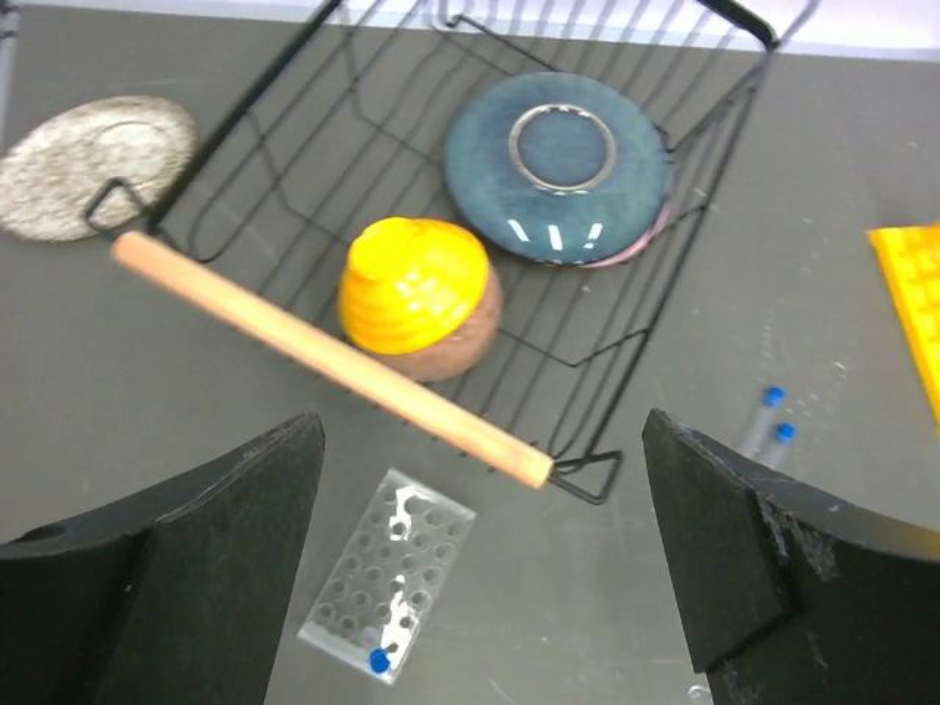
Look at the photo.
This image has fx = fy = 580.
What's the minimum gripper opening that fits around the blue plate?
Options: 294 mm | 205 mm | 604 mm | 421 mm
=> 205 mm
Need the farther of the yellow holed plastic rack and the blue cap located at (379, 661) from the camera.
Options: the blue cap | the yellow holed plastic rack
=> the yellow holed plastic rack
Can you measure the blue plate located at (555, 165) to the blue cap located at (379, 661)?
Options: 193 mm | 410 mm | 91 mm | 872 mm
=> 410 mm
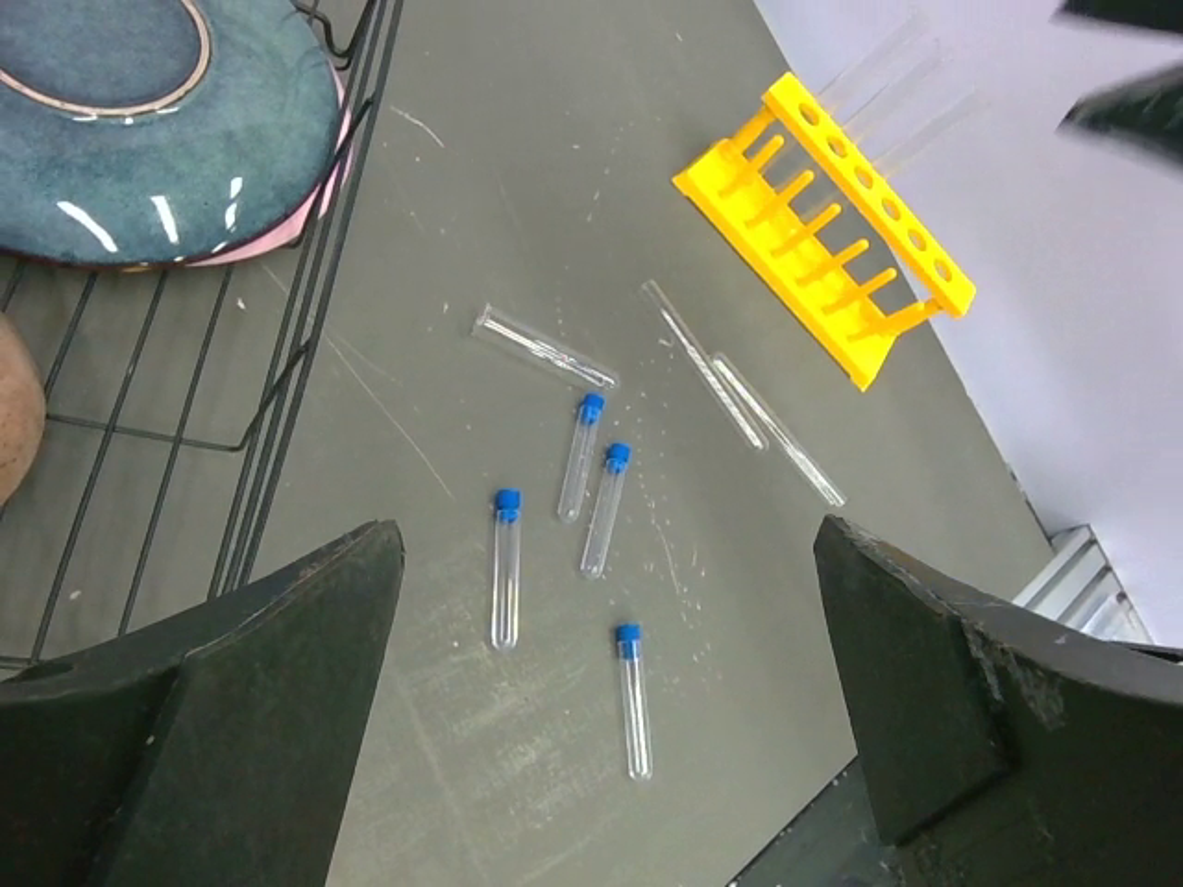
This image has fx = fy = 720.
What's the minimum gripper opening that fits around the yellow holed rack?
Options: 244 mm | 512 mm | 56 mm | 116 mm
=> 116 mm
